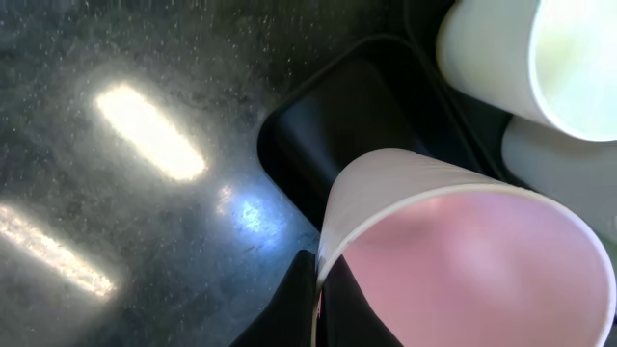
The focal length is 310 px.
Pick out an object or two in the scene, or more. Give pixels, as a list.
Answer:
- tilted pink cup (463, 260)

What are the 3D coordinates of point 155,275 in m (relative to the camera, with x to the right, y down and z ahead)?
(-0.094, 0.065, 0.200)

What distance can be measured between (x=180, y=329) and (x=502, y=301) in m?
0.196

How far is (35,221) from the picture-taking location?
18.0 centimetres

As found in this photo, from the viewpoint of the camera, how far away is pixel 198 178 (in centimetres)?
18.6

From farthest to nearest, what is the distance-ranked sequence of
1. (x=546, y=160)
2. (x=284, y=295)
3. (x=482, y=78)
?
(x=546, y=160) → (x=482, y=78) → (x=284, y=295)

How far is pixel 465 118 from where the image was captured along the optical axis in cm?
18.5

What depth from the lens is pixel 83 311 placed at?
20.1 centimetres

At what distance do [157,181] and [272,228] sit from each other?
7.5 cm

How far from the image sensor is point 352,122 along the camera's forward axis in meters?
0.186

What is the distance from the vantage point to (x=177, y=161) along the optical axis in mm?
181

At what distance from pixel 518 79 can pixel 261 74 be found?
11.9 centimetres

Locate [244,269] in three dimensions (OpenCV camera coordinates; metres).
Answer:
(-0.038, 0.063, 0.207)

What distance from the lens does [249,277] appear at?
0.210m

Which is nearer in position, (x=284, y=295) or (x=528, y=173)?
(x=284, y=295)

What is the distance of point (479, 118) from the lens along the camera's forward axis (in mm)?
188

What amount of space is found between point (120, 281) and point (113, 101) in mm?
113

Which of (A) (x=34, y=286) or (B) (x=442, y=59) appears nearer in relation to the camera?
(B) (x=442, y=59)
